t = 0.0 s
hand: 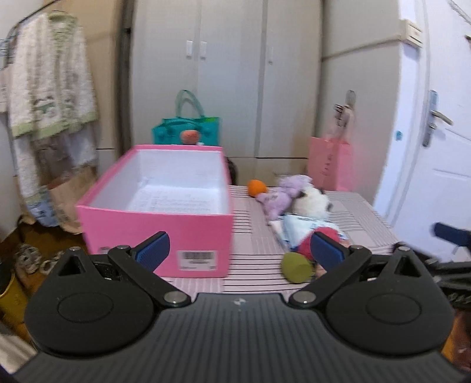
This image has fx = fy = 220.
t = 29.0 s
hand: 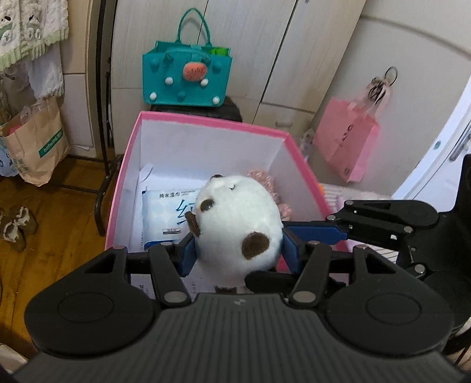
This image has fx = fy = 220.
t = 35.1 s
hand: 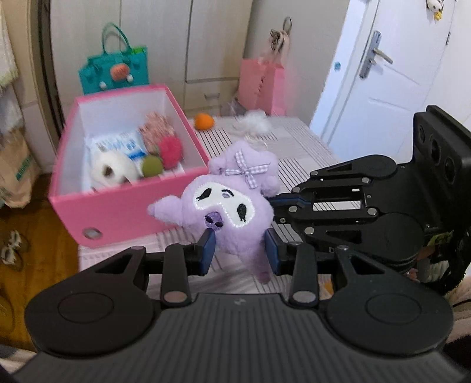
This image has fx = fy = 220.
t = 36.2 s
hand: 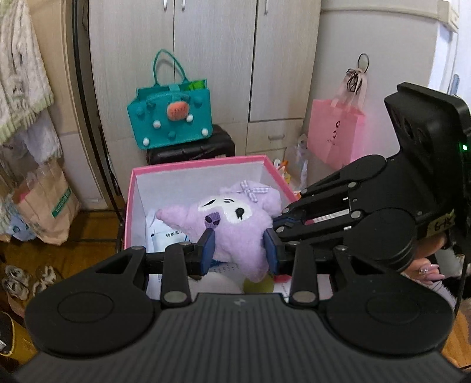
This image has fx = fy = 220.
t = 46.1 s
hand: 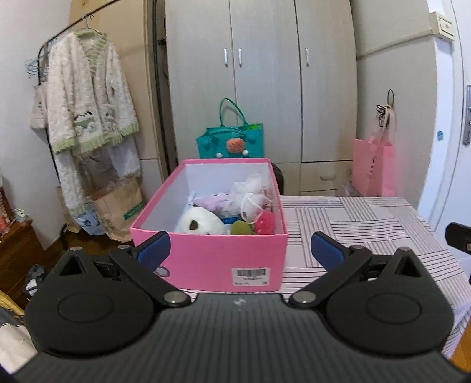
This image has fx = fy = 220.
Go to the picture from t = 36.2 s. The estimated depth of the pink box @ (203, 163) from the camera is 0.318 m.
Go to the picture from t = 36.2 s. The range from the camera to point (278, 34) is 0.839 m.
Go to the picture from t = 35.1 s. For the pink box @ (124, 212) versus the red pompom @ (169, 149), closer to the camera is the pink box.
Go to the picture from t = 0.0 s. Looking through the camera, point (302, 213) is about 0.414 m away.
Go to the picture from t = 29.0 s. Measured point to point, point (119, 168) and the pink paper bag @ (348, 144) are 1.120 m apart.
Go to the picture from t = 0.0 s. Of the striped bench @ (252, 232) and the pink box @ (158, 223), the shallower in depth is the pink box.
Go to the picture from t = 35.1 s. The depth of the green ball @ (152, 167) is 0.354 m.
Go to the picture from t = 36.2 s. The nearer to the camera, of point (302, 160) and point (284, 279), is point (284, 279).
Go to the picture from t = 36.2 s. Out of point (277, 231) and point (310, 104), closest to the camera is point (277, 231).
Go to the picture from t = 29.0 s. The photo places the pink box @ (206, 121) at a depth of 0.266 m.
